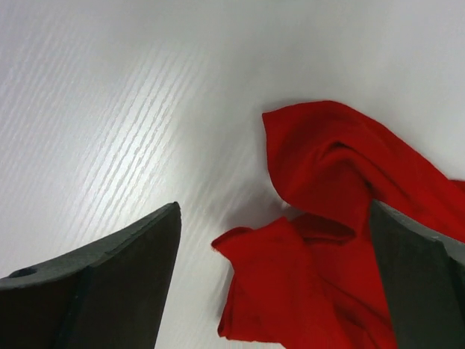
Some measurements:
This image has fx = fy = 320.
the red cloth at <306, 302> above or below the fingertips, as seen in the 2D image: below
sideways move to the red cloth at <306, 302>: 2 centimeters to the right
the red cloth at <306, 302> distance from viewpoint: 22 centimeters
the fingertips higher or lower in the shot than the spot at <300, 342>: higher
